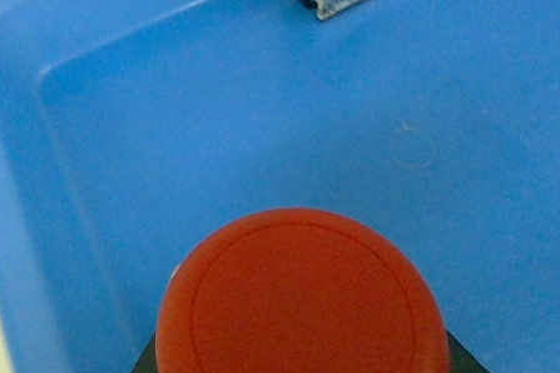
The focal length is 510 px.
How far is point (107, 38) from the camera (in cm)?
21.5
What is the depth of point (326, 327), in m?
0.068
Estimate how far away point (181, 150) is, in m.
0.187
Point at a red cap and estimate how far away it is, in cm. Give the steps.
Pixel: (303, 331)
Edge pixels: (157, 329), (445, 329)
Size in pixels = 445 − 157 = 288 px
True size ≈ 4.0 cm
Depth = focal length × true size / size in pixels = 510 × 4.0 / 288 = 7.1 cm
